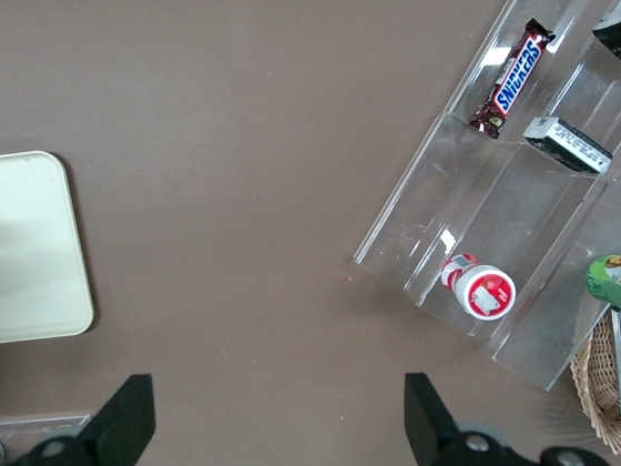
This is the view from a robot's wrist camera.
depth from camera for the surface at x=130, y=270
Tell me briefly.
Depth: 62.7cm.
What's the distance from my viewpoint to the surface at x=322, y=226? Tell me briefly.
Looks like 61.6cm.
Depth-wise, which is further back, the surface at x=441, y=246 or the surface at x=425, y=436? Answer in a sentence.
The surface at x=441, y=246 is more distant.
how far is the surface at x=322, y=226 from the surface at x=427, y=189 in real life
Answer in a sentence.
They're about 15.3cm apart.
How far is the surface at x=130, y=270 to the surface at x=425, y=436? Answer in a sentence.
I'd say 58.5cm.
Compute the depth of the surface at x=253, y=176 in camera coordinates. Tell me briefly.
60.6cm.
